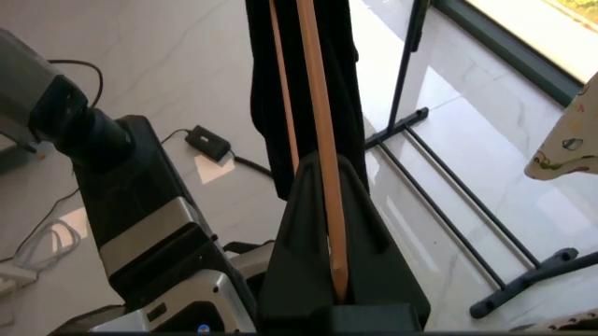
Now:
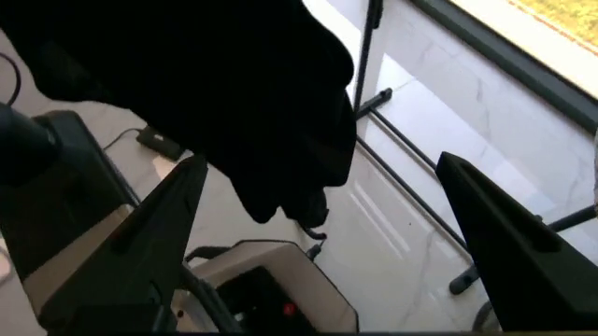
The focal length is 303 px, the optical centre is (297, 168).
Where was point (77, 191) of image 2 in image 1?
[143, 183]
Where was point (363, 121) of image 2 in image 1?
[397, 138]
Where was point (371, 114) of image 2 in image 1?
[405, 132]
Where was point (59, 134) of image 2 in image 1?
[133, 136]
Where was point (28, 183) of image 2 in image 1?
[107, 173]
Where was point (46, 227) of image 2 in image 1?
[118, 209]
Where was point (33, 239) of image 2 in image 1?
[108, 218]
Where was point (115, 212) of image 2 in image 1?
[171, 202]
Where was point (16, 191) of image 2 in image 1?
[98, 178]
